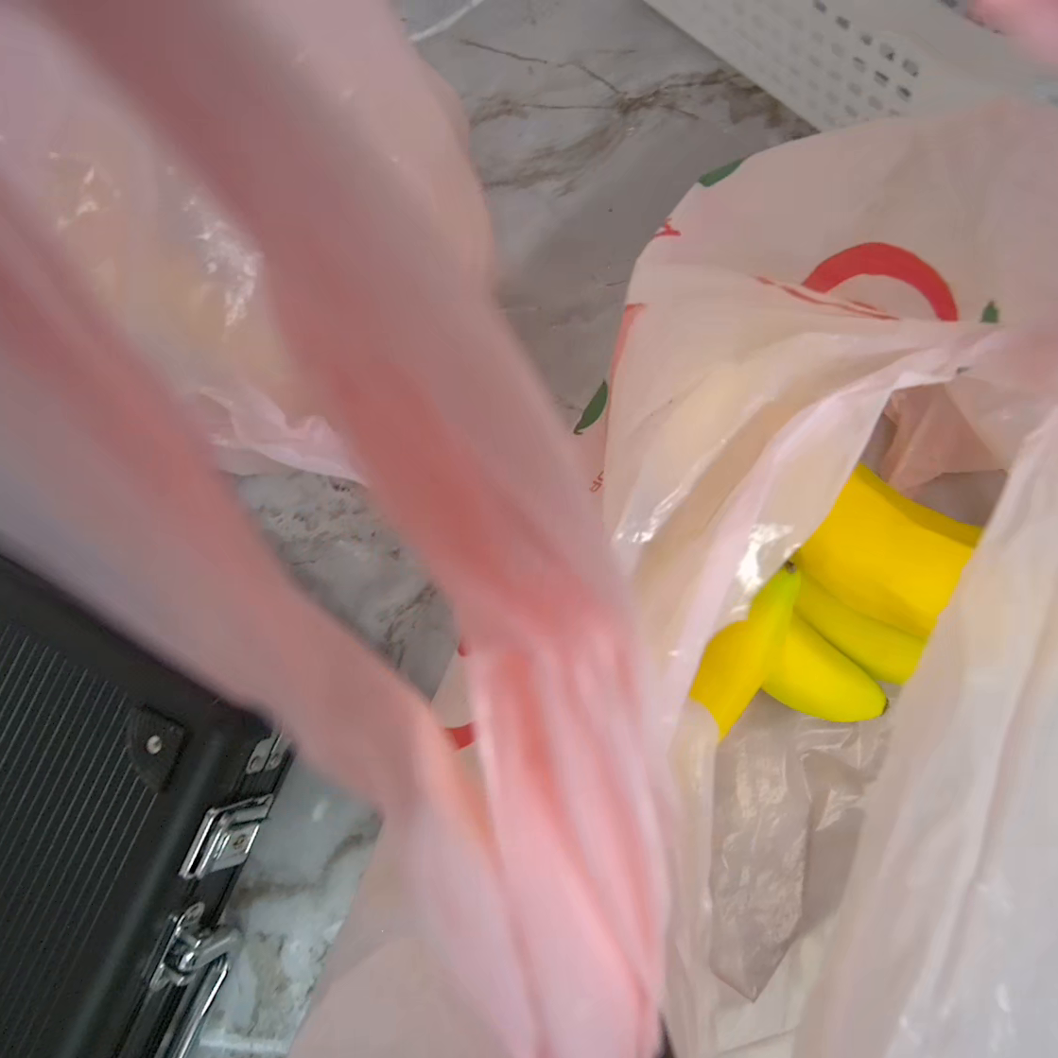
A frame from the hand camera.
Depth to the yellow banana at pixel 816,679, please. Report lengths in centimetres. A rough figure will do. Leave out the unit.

23

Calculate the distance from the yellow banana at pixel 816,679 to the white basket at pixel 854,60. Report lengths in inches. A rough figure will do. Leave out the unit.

9

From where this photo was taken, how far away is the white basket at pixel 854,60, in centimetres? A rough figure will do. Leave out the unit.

25

